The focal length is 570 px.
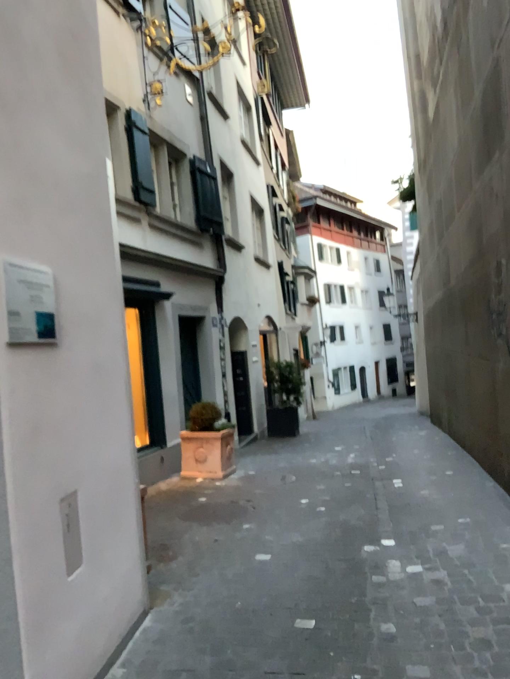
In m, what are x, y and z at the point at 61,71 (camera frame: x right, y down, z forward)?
(-0.88, -1.19, 2.60)

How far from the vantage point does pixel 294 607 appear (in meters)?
3.01

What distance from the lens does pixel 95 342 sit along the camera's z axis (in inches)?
108

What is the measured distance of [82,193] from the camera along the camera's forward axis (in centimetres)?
273

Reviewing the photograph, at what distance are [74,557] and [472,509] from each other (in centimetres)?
351

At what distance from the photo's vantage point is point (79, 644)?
7.40 feet

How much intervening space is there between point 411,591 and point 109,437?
186 cm

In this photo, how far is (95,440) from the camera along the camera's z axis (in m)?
2.62

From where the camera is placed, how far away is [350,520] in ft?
14.9

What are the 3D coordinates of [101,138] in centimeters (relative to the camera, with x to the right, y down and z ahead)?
(-81, -102, 300)

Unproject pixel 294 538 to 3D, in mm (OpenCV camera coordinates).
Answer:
(298, 1501, 4137)

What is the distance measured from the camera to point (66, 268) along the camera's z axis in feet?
8.08

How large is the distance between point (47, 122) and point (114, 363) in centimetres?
114

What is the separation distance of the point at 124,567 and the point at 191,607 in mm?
505

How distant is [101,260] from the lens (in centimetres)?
293

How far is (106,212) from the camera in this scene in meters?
3.04

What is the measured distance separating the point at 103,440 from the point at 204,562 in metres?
1.49

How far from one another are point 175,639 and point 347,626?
2.75 feet
